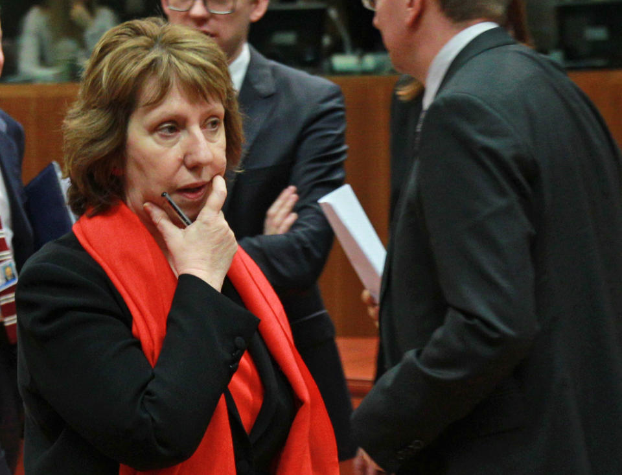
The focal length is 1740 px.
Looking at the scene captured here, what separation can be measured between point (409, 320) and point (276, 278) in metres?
1.61

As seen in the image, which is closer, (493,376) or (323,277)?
(493,376)

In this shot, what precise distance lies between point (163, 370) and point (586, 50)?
6214 millimetres

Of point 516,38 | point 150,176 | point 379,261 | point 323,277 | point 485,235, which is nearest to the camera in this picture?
point 485,235

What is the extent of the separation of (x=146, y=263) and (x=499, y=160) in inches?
27.1

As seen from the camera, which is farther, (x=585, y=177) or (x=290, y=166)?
(x=290, y=166)

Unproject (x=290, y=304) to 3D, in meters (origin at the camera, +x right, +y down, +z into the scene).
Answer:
(-0.06, 0.19, 4.79)

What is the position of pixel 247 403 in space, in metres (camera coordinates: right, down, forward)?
(-0.12, 0.30, 3.17)

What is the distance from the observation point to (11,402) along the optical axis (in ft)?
13.8

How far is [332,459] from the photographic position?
3.46m

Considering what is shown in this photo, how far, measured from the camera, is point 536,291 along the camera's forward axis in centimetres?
283

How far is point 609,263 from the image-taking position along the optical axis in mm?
2979

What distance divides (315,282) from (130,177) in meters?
1.81

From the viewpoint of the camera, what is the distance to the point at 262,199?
15.6 feet

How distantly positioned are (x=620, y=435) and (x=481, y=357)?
0.40 m

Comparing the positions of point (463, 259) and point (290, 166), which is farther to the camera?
point (290, 166)

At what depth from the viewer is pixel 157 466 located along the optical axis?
275cm

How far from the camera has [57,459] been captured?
2809mm

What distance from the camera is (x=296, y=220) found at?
15.4 feet

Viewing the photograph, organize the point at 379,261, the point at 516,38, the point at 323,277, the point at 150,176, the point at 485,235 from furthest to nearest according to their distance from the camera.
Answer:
the point at 323,277 → the point at 516,38 → the point at 379,261 → the point at 150,176 → the point at 485,235

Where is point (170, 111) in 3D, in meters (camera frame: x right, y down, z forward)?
(-0.25, -0.22, 3.09)

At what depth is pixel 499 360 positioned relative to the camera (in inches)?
106

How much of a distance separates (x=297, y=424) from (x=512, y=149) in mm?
811
